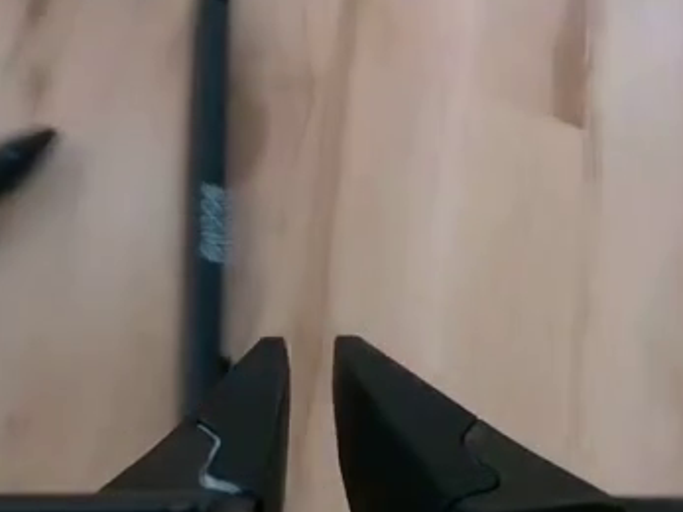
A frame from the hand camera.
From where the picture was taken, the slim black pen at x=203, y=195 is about 5.9 in away.
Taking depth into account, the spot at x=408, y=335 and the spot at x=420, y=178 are 1.8 in apart.
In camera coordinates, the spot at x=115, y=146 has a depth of 5.9 in.
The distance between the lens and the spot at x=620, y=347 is 7.9 in.
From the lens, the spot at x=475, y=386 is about 7.0 in away.
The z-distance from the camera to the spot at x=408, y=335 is 6.8 in.
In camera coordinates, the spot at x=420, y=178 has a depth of 7.3 in.
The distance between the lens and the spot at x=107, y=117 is 5.9 in.
